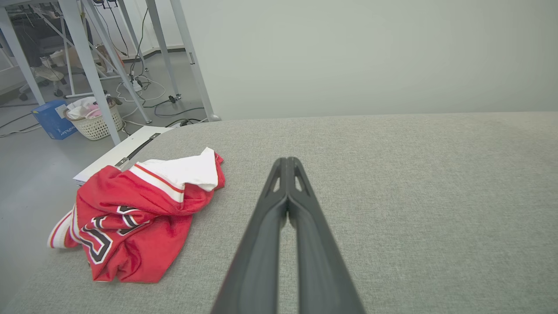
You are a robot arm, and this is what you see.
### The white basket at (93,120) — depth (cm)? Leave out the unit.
110.9

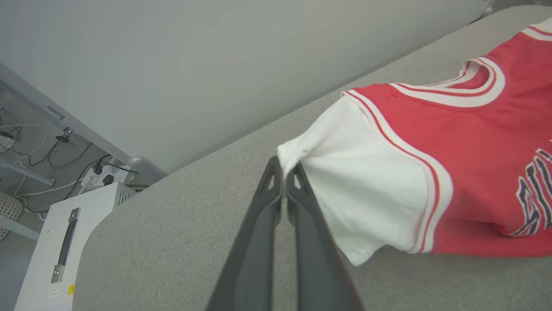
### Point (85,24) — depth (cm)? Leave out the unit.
32.5

